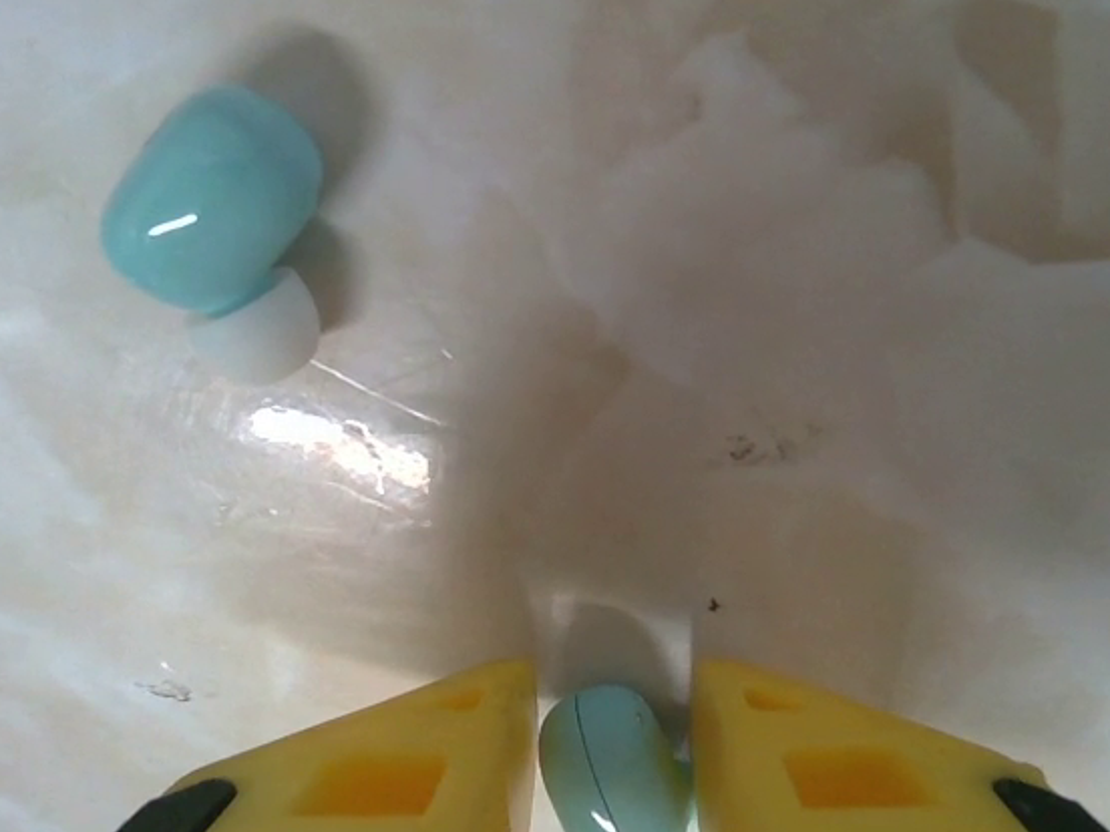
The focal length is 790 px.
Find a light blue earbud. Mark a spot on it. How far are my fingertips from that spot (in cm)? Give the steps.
Where the fingertips would meet: at (615, 697), depth ≈ 9.3 cm
Light blue earbud: at (616, 782), depth ≈ 8.6 cm
Ahead = object depth - fingertip depth = 8.6 - 9.3 = -0.7 cm
Right of the fingertips ≈ 0.0 cm
Down from the fingertips ≈ 0.7 cm
Distance = √(ahead² + right² + down²) = √((-0.7)² + 0.0² + 0.7²) = 1.0 cm
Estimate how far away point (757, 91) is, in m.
0.072
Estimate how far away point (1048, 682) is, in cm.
9.0
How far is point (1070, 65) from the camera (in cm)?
6.8
